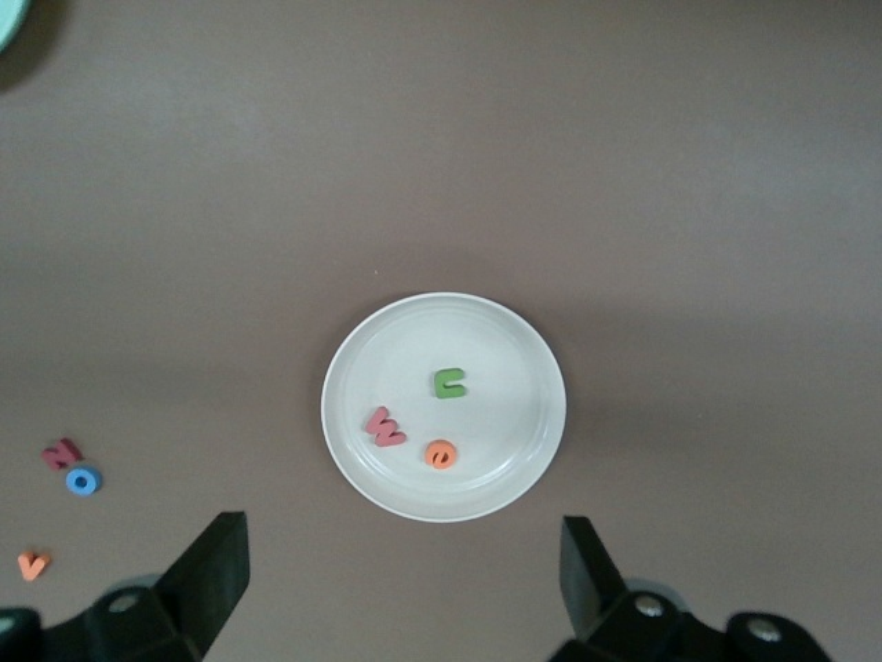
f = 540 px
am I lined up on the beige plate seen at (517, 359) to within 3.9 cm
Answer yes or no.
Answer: no
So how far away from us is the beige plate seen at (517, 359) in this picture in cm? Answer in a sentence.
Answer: The beige plate seen at (517, 359) is at a depth of 43.8 cm.
